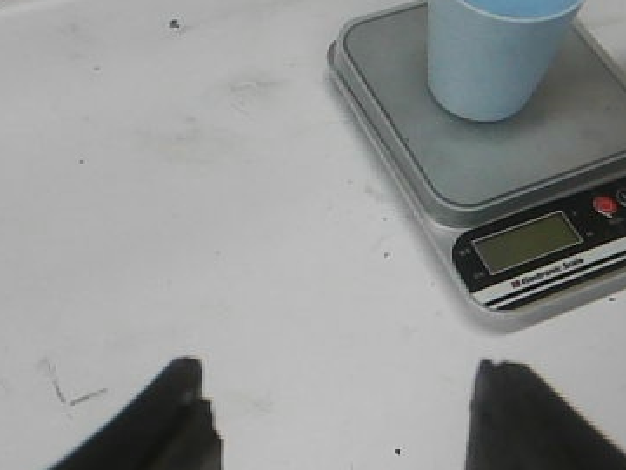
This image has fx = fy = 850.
So is pixel (376, 289) further from the camera than 1 meter, would you say? True or false?
false
From the viewpoint of this shot, is pixel (350, 378) under 0.3 meters away? True or false?
false
Straight-line distance, pixel (350, 378) to pixel (376, 289)? Report lengths in metres.
approximately 0.051 meters
Tell me whether pixel (239, 415) is closer to the camera than pixel (614, 32). True or false?
true
What's the distance to pixel (566, 349) from the camera position? Report lengths in metres.
approximately 0.415 meters
How far does pixel (599, 49) lie from the point of view of this shot? Report lengths in metres.
approximately 0.484 meters
Pixel (566, 349) and pixel (614, 32): distance? Report lengths in metres.
approximately 0.239 meters
